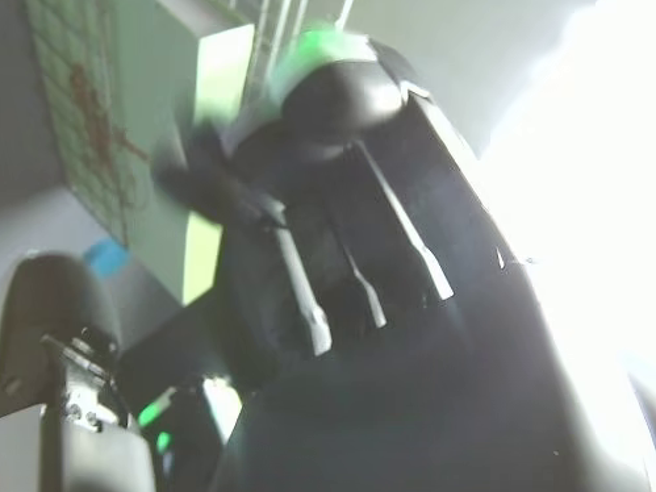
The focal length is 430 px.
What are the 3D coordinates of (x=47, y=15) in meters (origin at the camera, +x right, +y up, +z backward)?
(-0.166, 0.137, -0.260)

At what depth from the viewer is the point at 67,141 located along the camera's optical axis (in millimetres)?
340

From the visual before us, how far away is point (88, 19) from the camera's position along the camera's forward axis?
232mm

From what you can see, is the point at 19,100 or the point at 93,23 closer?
the point at 93,23

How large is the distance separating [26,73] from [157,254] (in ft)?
0.491

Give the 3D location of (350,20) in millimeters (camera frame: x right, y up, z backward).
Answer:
(23, 225, -430)

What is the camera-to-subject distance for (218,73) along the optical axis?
203 mm

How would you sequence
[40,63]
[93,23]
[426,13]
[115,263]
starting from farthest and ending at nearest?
[115,263], [426,13], [40,63], [93,23]

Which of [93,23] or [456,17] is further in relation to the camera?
[456,17]

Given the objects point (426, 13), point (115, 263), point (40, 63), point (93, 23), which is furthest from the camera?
point (115, 263)

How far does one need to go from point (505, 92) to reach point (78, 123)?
1.200ft

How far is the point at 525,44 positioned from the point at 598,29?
57 mm

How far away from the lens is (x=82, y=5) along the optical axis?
0.228 meters

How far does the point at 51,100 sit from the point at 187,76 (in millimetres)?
185

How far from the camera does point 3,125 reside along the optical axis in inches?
12.31

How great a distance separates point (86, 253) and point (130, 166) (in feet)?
0.797

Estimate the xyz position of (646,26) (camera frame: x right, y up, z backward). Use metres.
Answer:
(0.251, 0.173, -0.326)

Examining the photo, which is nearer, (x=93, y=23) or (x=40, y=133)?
(x=93, y=23)

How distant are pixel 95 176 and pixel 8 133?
0.064 metres

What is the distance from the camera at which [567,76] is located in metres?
0.374

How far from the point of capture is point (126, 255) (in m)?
0.540

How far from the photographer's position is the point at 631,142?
0.387 m

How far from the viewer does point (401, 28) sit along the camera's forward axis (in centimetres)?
41.3
